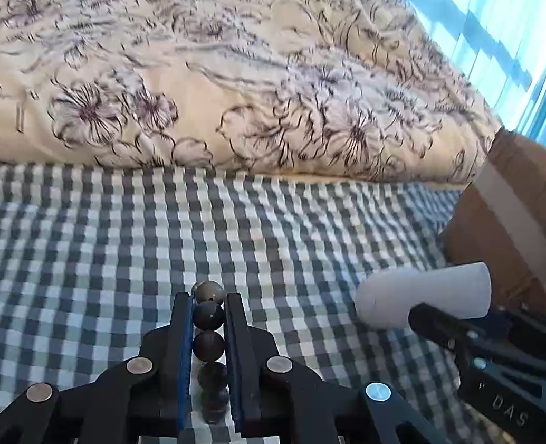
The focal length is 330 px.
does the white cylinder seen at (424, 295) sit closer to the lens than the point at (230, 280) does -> Yes
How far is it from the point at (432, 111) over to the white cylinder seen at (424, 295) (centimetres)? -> 34
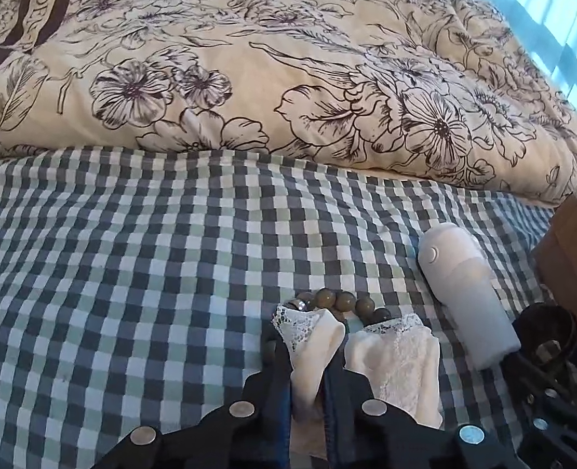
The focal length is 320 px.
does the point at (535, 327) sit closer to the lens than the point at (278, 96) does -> Yes
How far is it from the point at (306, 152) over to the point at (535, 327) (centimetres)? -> 22
